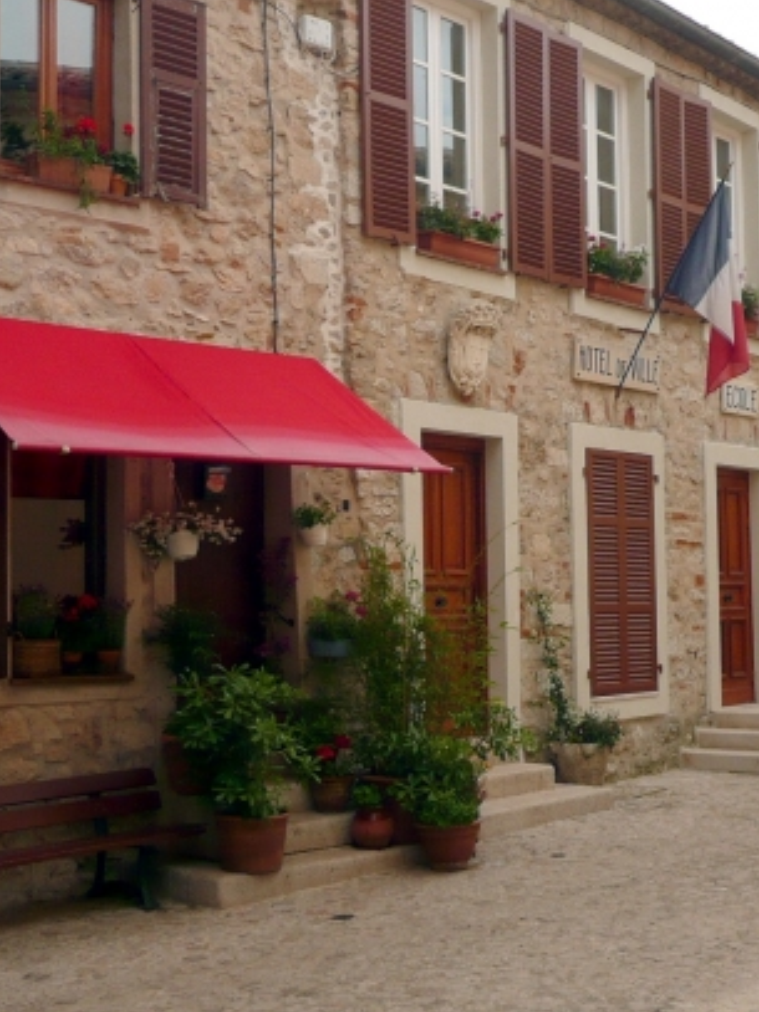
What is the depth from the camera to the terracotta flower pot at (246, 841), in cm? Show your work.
Edges: (216, 844), (286, 844)
Actual span across the view ≈ 31.8 cm
Apparent span = 286 - 216 = 70 px
Focal length ≈ 1510 px
Depth = focal length · actual span / apparent span = 1510 · 31.8 / 70 = 686.0 cm
